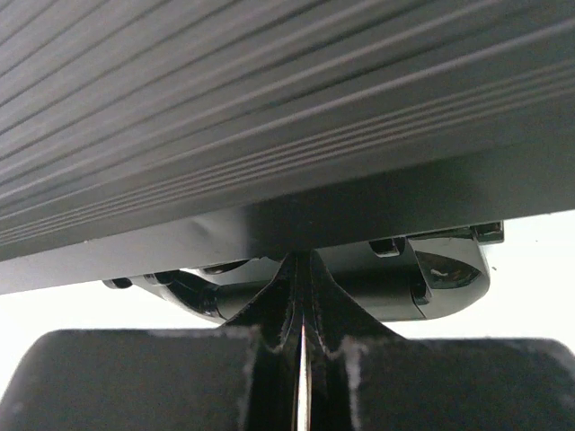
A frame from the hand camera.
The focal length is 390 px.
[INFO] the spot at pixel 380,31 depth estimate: 2 in
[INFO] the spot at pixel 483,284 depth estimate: 5 in
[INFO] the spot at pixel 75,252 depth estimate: 4 in
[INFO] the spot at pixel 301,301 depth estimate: 4 in
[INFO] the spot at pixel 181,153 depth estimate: 3 in
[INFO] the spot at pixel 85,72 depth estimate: 3 in
